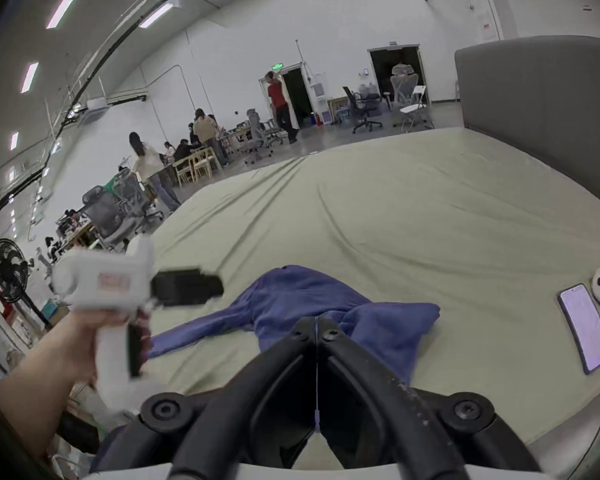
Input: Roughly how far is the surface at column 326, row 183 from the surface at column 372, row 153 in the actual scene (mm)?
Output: Around 369 mm, point to point.
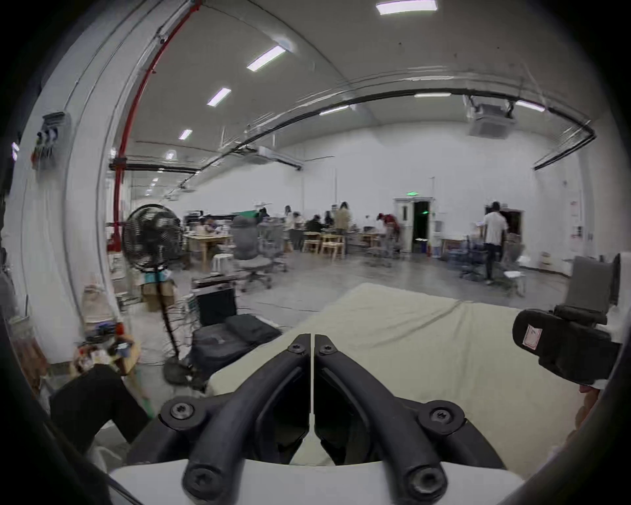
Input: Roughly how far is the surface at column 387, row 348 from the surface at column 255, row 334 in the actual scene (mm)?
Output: Around 612 mm, point to point.
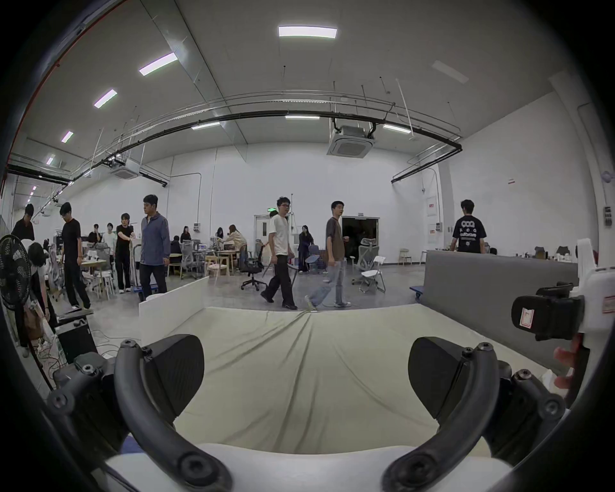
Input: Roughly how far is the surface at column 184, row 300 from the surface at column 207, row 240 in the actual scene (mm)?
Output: Around 6814 mm, point to point.
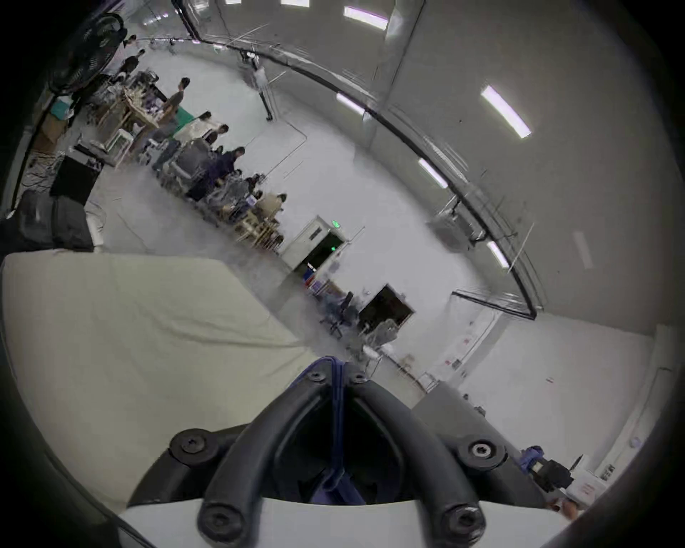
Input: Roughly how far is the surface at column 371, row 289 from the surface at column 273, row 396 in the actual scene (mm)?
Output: Around 6735 mm, point to point.
